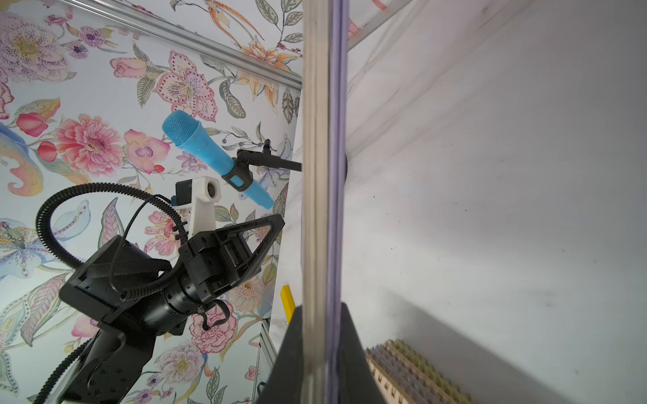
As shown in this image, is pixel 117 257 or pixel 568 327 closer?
pixel 568 327

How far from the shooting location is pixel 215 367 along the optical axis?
0.700m

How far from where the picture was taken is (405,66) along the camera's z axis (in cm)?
33.5

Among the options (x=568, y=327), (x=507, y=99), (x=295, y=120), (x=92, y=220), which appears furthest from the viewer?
(x=295, y=120)

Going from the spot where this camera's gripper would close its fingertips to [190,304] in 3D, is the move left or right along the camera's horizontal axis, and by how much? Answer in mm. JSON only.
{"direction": "left", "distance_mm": 144}

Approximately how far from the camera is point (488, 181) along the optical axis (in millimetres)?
222

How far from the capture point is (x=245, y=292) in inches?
28.46

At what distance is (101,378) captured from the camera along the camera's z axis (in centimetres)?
23.5

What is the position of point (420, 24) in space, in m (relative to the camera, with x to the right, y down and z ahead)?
(0.148, -0.224, 0.319)

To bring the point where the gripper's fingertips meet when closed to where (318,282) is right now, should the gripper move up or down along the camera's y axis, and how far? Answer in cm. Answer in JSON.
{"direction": "up", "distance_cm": 2.7}

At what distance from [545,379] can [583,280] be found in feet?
0.252

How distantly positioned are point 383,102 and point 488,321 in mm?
297

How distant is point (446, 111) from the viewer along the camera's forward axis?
0.270 m

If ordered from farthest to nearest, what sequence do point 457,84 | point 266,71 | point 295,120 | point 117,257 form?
point 295,120
point 266,71
point 457,84
point 117,257

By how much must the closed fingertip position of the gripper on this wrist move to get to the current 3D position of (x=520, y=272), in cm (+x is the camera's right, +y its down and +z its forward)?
(17.4, 1.2, 9.8)

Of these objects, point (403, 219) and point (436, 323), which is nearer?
point (436, 323)

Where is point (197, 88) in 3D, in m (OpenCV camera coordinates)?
(-0.321, -0.267, 0.613)

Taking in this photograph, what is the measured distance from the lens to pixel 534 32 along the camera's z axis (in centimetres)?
20.4

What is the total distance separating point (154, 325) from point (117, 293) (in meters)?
0.059

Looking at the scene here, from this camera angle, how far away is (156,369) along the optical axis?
0.626 meters

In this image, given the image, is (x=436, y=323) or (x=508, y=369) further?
(x=436, y=323)

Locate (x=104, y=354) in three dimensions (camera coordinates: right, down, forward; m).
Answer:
(-0.226, 0.160, 0.241)

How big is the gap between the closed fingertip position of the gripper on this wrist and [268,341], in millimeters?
713

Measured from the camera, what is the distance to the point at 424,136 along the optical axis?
29.2 centimetres

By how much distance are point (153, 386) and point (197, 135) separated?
70.6 centimetres

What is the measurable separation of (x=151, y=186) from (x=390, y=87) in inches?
23.88

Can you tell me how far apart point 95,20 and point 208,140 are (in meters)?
0.472
